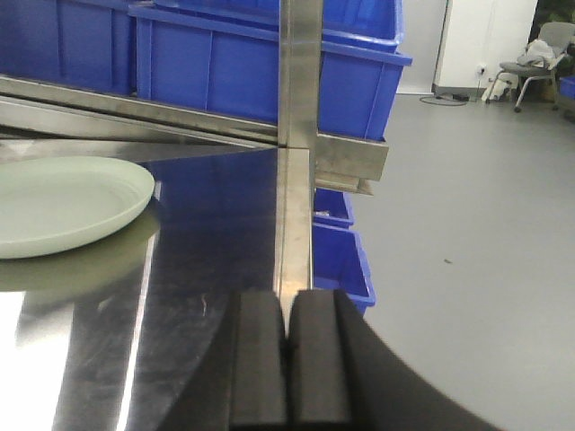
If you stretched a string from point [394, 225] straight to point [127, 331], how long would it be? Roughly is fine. 204 cm
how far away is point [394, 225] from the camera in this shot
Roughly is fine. 224 cm
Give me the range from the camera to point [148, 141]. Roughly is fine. 76 cm
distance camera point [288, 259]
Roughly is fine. 40 cm
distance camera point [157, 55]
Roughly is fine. 75 cm
